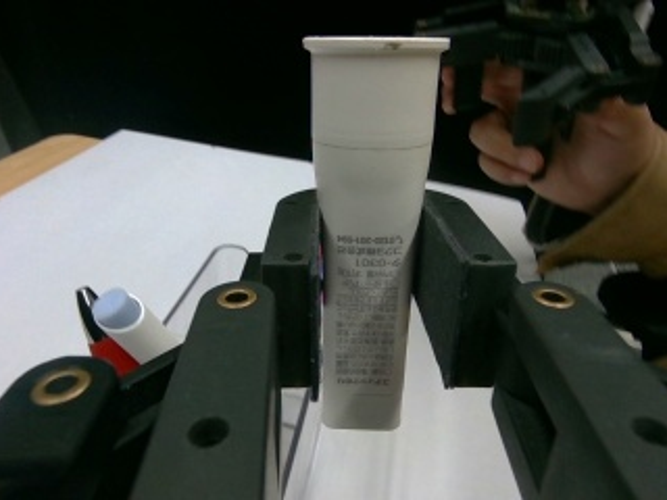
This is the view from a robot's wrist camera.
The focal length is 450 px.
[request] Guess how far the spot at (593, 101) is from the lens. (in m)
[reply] 0.207 m
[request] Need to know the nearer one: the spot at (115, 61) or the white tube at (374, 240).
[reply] The white tube at (374, 240)
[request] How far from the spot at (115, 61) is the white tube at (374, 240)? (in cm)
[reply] 117.4 cm
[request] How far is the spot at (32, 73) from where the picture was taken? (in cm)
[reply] 119.6 cm
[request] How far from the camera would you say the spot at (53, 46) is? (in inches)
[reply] 43.9 in
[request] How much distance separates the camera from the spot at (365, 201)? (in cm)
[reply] 8.4 cm
